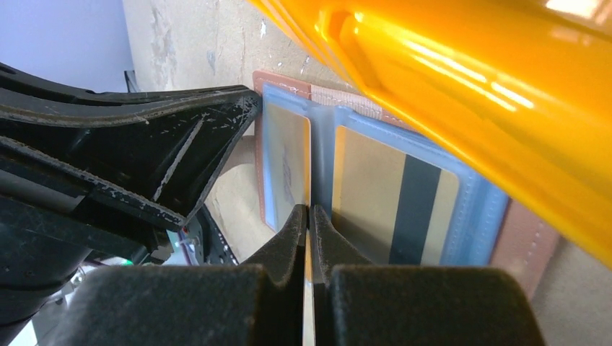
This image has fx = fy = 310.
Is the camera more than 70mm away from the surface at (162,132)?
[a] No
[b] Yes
b
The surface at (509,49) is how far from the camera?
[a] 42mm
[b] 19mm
a
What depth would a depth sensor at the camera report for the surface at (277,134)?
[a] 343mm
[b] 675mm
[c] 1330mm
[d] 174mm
d
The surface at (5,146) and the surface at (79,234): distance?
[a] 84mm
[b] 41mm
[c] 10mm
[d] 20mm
b
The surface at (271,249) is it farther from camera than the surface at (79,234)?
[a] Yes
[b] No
b
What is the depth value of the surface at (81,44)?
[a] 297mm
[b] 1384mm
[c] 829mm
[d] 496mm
d
